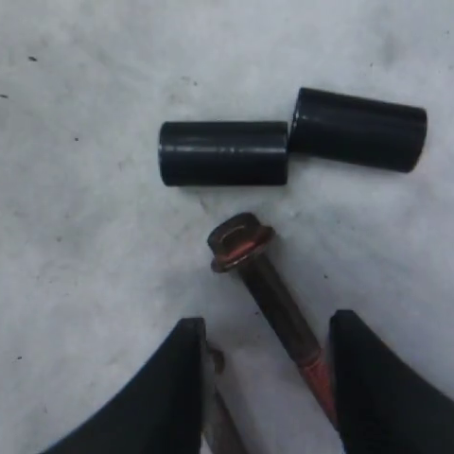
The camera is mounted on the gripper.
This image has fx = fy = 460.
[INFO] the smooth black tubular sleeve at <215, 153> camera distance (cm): 11
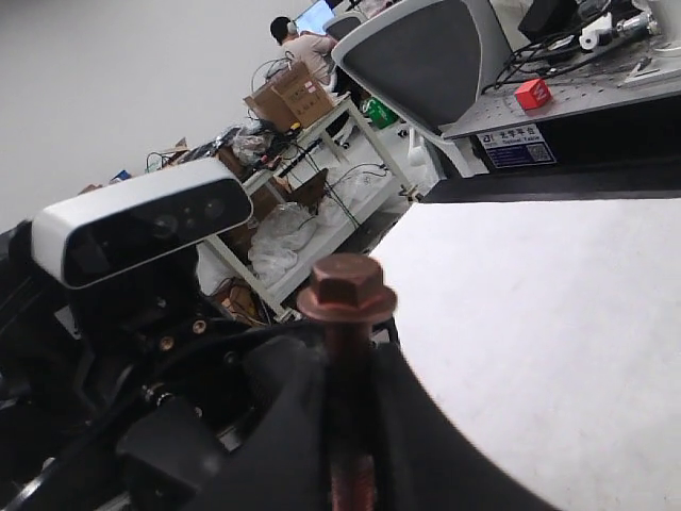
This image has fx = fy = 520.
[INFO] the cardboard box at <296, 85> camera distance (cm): 245
